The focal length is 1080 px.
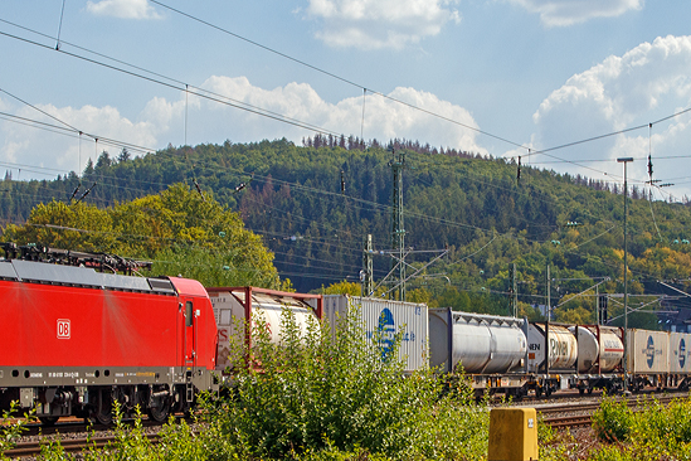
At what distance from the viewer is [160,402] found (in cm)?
2567

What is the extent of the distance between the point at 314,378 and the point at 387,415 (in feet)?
3.59

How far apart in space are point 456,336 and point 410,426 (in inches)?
790

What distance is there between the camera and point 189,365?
2602cm

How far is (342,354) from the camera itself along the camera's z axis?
47.7ft

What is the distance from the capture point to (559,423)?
23844mm

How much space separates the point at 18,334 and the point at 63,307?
4.38 feet

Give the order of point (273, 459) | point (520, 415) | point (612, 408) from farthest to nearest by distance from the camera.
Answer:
1. point (612, 408)
2. point (273, 459)
3. point (520, 415)

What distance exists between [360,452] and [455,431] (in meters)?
2.43

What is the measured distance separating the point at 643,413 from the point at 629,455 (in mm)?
3802

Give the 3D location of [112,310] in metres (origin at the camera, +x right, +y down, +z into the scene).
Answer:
(-4.92, 1.71, 23.00)

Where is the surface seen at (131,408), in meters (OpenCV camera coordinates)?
(-4.95, 4.14, 24.95)

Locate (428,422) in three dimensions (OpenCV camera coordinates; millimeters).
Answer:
(1167, 2698, 14968)

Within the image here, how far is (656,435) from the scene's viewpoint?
19.6 m

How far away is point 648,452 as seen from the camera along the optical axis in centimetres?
1744

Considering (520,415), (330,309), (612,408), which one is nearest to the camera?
(520,415)

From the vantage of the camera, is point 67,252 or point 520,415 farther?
point 67,252

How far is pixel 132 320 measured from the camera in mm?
23708

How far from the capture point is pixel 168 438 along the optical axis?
13.9m

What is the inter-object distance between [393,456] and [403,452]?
0.18 metres

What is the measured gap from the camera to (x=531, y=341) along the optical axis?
40288 mm
